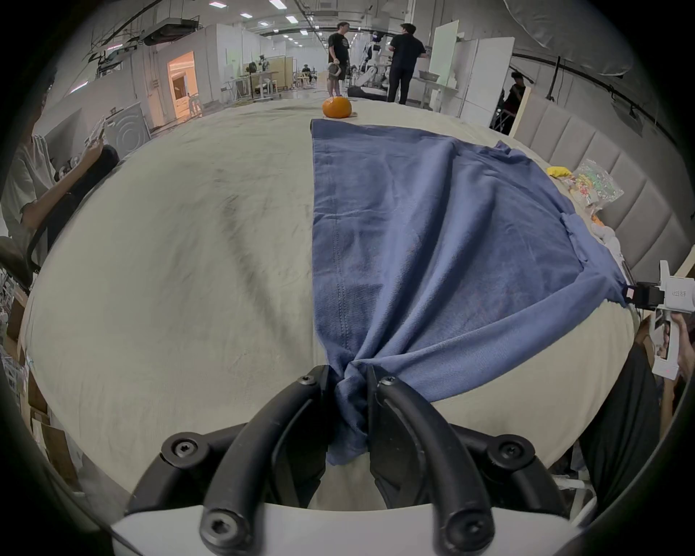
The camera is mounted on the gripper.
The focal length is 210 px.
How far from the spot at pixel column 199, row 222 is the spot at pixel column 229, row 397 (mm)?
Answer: 163 mm
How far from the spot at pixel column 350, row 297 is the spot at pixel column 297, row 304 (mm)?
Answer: 34 mm
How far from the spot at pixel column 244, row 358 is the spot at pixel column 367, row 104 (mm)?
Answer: 825 mm
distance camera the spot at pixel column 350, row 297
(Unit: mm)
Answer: 130 mm
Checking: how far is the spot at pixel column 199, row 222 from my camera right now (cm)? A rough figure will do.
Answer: 16 cm
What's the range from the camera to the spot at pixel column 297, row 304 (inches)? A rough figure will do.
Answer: 5 in
